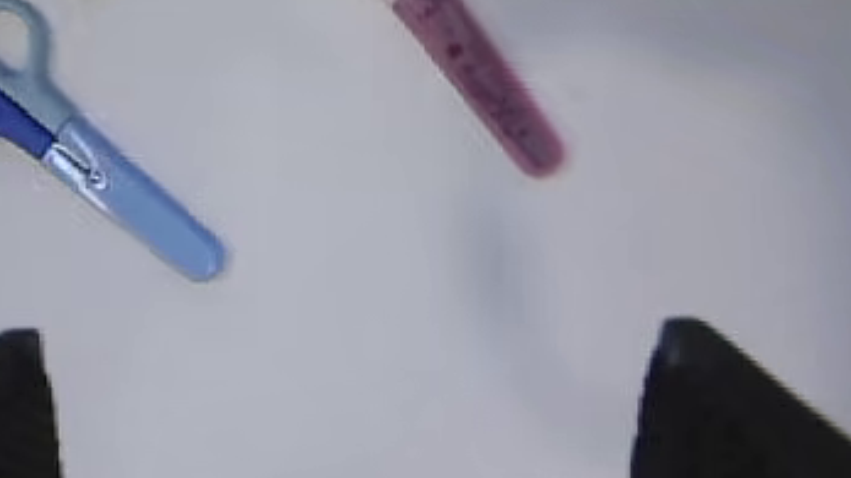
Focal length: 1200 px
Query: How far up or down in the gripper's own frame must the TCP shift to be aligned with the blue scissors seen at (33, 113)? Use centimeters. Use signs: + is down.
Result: +9.3
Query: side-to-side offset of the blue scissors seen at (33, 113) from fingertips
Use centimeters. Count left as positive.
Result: +9.6
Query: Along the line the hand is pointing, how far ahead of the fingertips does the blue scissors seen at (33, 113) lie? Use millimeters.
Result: 262
